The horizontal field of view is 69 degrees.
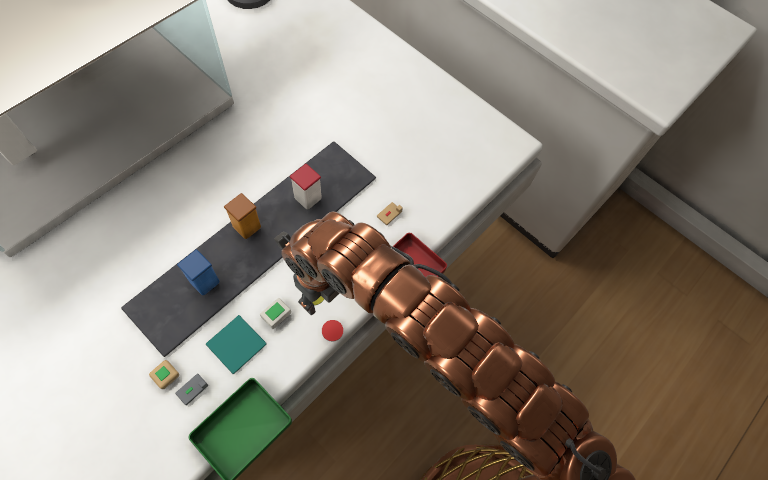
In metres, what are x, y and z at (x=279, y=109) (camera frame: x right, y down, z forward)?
(-0.268, -0.335, 1.427)

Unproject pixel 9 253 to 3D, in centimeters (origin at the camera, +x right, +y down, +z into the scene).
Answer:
(-80.5, 2.9, 119.5)

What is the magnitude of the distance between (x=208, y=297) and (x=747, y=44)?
70.16 inches

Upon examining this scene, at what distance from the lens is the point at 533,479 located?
1047 millimetres

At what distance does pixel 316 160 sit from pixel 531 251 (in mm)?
1214

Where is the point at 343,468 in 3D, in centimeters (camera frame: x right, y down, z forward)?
(-13.6, 76.6, 186.5)

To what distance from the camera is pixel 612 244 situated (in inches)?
90.66

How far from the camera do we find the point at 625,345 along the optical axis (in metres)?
2.11

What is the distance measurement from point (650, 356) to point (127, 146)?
191.1 cm

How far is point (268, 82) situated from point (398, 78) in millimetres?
345

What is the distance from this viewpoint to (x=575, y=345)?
2.10 m

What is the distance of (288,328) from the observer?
117.5 centimetres

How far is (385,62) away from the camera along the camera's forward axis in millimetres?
1518

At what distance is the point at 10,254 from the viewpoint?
1199mm

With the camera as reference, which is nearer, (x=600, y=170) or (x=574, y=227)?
(x=600, y=170)

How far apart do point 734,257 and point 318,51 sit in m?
1.82

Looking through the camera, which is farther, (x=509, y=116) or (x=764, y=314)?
(x=764, y=314)

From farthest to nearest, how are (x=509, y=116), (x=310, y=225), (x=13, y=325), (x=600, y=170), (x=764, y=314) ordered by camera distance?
(x=764, y=314)
(x=509, y=116)
(x=600, y=170)
(x=13, y=325)
(x=310, y=225)

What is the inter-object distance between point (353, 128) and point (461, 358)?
86.4 cm

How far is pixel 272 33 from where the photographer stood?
1541 millimetres

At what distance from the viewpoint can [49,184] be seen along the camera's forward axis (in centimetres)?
125.9

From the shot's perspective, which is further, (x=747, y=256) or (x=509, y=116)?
(x=747, y=256)

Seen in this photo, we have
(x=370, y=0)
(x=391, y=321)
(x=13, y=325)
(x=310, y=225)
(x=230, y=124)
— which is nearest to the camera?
(x=391, y=321)
